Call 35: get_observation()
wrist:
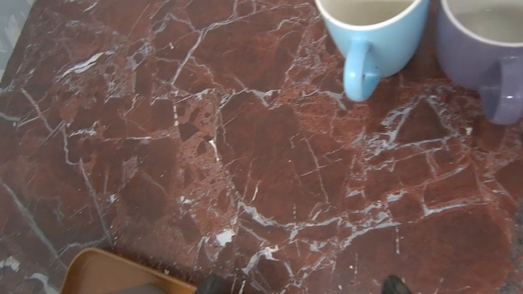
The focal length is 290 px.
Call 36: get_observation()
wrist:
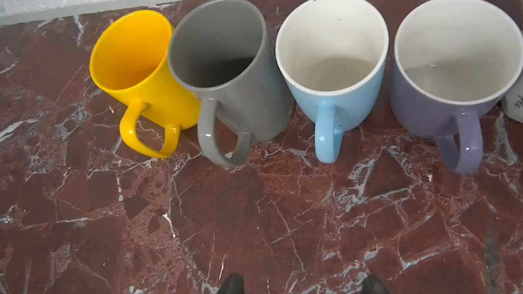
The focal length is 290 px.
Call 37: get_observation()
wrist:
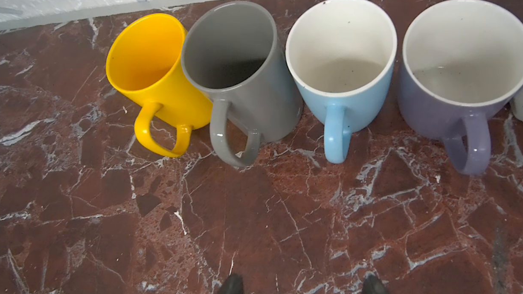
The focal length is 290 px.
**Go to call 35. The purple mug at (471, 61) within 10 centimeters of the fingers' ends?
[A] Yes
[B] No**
B

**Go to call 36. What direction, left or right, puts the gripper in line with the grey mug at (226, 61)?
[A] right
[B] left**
B

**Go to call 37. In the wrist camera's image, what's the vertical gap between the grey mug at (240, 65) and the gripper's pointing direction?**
Up: 0.8 centimeters

